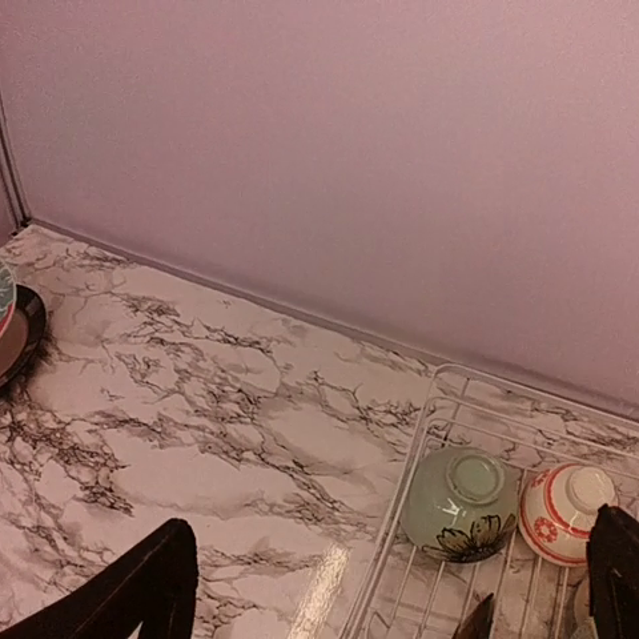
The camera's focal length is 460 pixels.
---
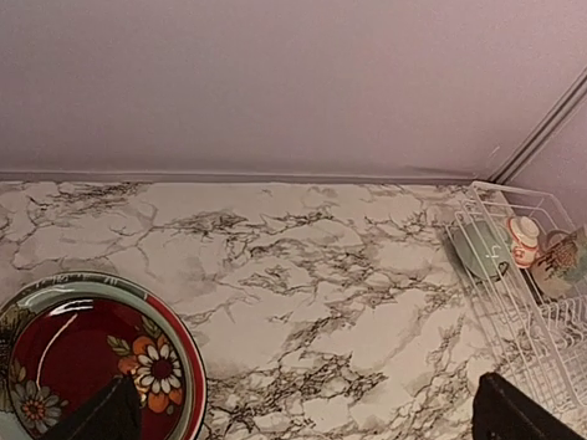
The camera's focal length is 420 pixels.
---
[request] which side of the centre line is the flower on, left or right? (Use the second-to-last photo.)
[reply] right
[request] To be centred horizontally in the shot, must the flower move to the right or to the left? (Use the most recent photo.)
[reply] right
